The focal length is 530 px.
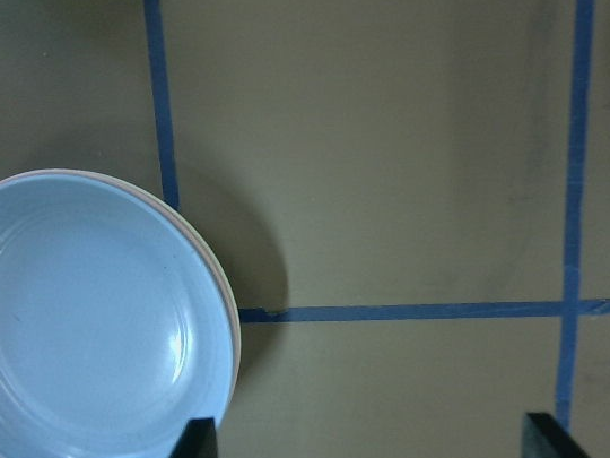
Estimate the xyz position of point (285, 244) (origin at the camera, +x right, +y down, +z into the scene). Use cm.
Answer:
(-1.3, 1.0, 34.6)

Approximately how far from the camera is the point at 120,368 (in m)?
0.371

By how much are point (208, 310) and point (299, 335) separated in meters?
0.064

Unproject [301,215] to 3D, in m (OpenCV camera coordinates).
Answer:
(-0.002, -0.009, 0.341)

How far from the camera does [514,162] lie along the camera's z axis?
1.036 feet

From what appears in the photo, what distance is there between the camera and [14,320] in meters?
0.369

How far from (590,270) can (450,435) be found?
144 millimetres

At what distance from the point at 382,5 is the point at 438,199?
121mm

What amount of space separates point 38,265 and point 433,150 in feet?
0.889

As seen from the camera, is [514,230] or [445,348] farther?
[445,348]

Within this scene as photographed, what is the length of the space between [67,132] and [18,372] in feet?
0.560

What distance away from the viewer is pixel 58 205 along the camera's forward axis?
34.6 centimetres

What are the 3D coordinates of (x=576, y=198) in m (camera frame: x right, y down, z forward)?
(0.165, -0.019, 0.313)

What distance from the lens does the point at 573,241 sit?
318 mm

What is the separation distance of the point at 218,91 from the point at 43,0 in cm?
12.2

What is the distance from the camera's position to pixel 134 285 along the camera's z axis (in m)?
0.357

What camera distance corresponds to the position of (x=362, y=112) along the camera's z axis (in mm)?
323

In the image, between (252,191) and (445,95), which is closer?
(445,95)

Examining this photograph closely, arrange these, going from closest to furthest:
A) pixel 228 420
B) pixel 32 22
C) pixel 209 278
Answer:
pixel 209 278
pixel 32 22
pixel 228 420

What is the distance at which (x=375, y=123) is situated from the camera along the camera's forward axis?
32.4 cm

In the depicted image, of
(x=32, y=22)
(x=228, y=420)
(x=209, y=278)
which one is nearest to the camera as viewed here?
(x=209, y=278)

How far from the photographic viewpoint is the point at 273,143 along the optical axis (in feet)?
1.095

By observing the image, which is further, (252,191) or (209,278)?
(252,191)
